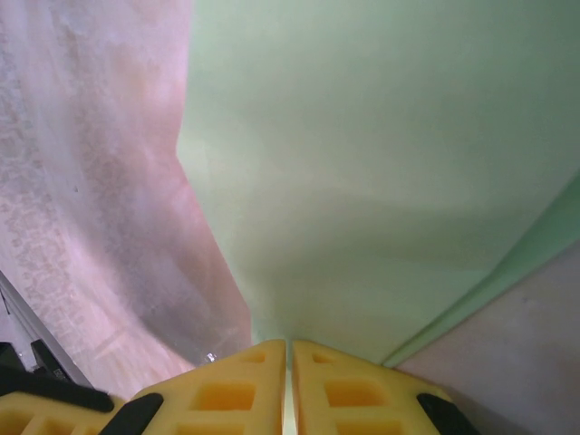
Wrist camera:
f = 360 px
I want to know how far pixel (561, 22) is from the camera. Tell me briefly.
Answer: Maybe 4.2cm.
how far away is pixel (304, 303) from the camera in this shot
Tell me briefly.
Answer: Estimated at 8.4cm.
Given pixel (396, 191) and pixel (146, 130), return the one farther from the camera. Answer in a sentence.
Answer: Pixel (146, 130), it's more distant.
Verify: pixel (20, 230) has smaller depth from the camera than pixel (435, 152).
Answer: No
